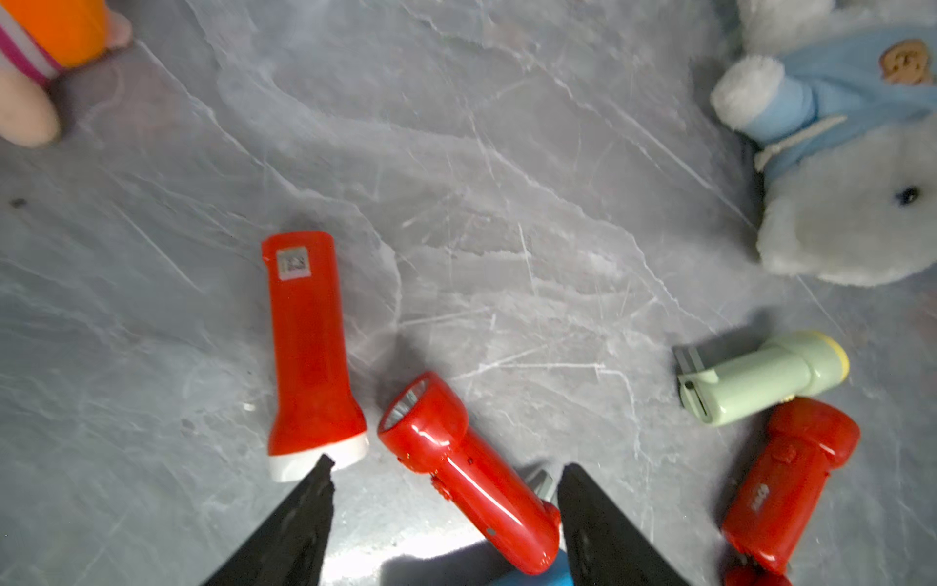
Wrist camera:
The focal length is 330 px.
Gripper pointing at the red flashlight @ 424,430 with under 0.8 inches of offset from its axis?
No

What is the depth value of the red flashlight @ 424,430? Reply in plain English.
The depth of the red flashlight @ 424,430 is 6.6 inches.

